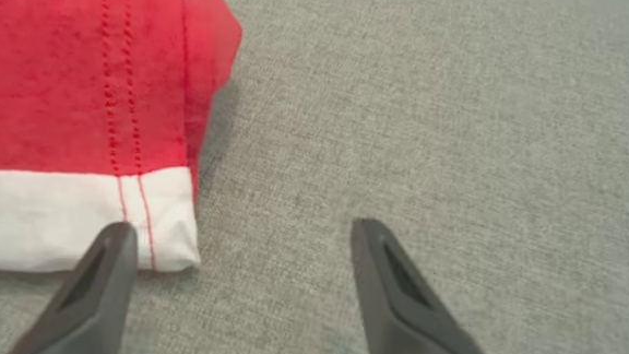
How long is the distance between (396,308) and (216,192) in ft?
0.24

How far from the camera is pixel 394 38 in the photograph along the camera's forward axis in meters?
0.22

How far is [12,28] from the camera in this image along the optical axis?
0.11 meters

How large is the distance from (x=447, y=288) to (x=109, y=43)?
10.2 centimetres

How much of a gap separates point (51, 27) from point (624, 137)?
7.51 inches

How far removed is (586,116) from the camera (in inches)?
8.34

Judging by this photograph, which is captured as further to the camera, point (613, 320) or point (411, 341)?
point (613, 320)

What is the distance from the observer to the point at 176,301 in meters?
0.12

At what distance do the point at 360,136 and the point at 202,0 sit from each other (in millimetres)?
69

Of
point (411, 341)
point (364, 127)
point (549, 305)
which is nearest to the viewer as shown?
point (411, 341)

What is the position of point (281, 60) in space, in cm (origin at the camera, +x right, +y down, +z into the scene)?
(-1.2, -4.2, 19.7)

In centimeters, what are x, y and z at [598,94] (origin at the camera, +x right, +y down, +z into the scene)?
(10.6, -3.1, 22.4)

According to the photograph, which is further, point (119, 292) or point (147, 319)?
point (147, 319)

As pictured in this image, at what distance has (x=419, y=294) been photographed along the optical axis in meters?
0.09

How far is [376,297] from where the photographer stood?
95 millimetres

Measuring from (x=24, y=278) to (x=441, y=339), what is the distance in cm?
9.5

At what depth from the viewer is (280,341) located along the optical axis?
12.4cm

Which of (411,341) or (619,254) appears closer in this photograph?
(411,341)

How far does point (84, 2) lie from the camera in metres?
0.12

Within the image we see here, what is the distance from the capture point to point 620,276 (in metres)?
0.16

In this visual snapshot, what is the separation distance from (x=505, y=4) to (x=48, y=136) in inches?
9.05

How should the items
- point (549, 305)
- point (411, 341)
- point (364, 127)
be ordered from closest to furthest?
point (411, 341)
point (549, 305)
point (364, 127)

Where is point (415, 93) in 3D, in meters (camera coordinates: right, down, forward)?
(0.035, -0.029, 0.199)
